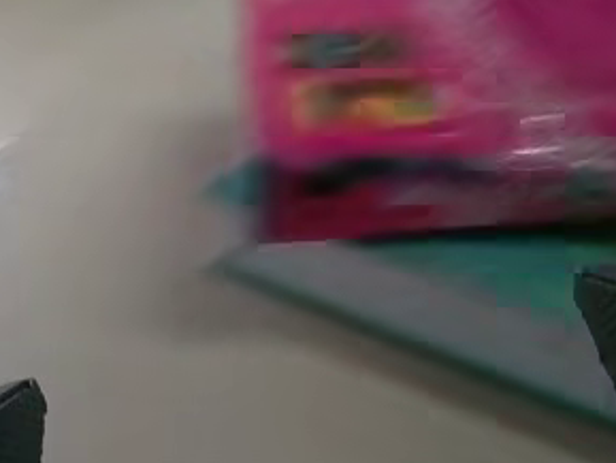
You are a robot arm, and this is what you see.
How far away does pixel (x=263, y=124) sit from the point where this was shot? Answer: 29.3 cm
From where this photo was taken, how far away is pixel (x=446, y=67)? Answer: 32.3 cm
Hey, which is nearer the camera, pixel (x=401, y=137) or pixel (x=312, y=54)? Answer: pixel (x=401, y=137)
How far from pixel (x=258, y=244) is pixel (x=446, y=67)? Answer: 9.8 cm
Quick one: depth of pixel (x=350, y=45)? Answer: 33.7 cm
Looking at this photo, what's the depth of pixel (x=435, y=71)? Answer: 32.0 cm
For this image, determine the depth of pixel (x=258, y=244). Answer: 29.5 cm
